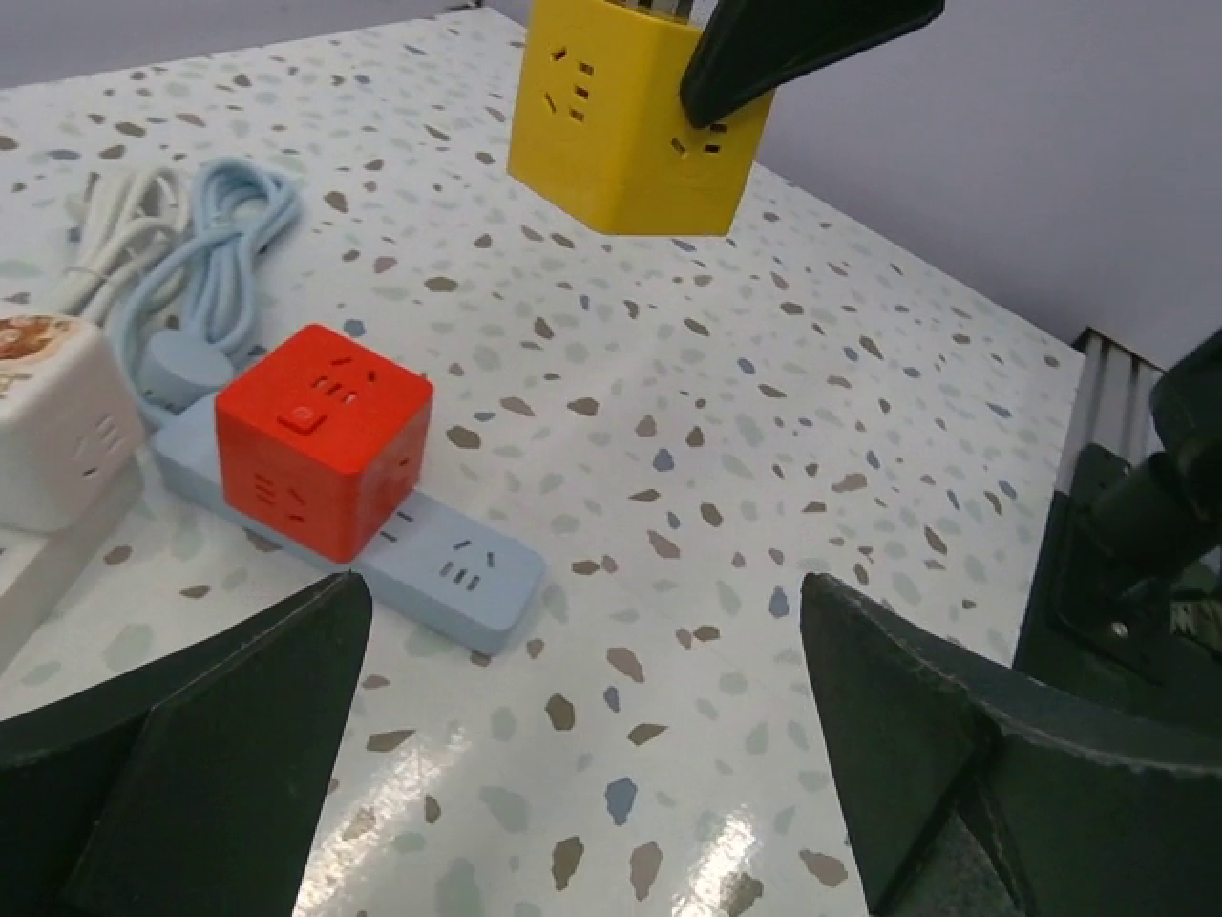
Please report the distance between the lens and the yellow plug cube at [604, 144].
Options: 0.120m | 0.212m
0.212m
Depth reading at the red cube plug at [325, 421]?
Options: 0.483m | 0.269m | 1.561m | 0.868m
0.269m
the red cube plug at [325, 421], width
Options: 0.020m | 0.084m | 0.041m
0.084m
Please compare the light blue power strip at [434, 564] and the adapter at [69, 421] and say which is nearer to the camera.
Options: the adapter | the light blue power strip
the adapter
